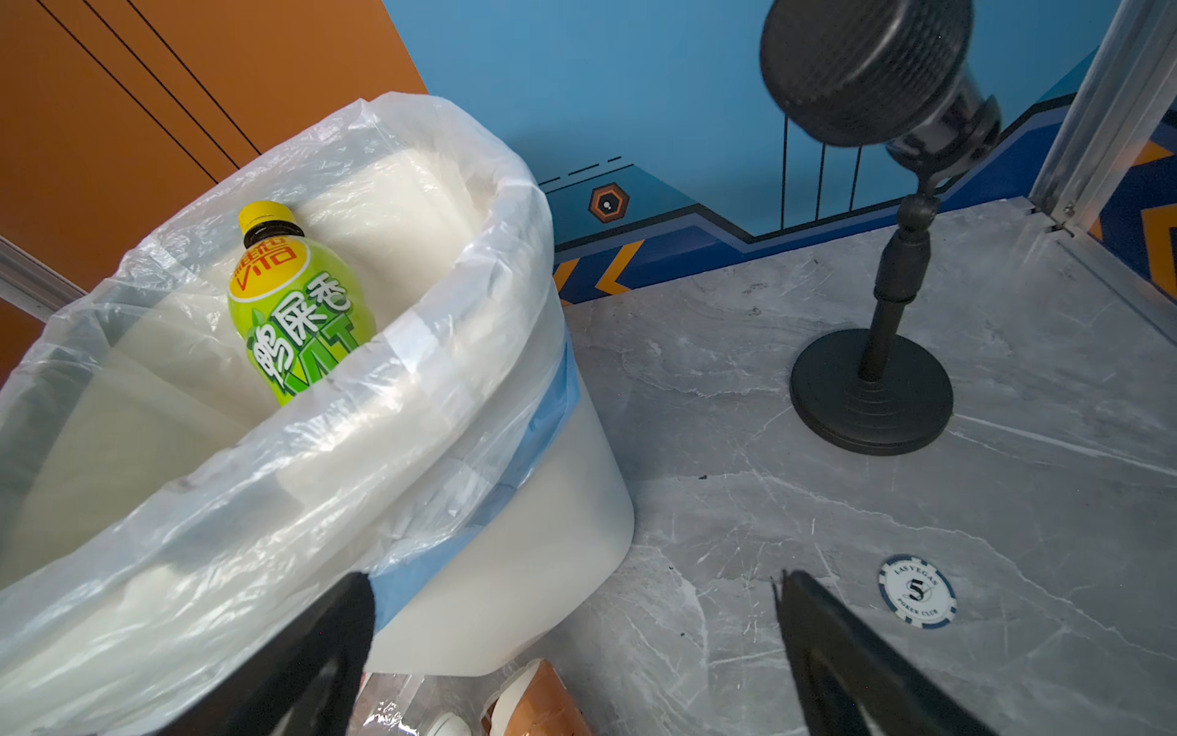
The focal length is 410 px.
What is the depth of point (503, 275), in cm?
11.5
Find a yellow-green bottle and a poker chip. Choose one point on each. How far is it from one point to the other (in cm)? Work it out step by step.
Yellow-green bottle: pixel (300, 313), depth ≈ 21.8 cm
Poker chip: pixel (913, 586), depth ≈ 27.2 cm
Difference in the image plane ≈ 40.3 cm
Depth difference = 27.2 − 21.8 = 5.4 cm
Straight-line distance = √(difference in the image plane² + depth difference²) = √(40.3² + 5.4²) = 40.7 cm
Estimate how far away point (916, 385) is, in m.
0.332
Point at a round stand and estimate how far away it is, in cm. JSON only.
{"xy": [876, 417], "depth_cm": 32.8}
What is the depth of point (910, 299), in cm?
27.0
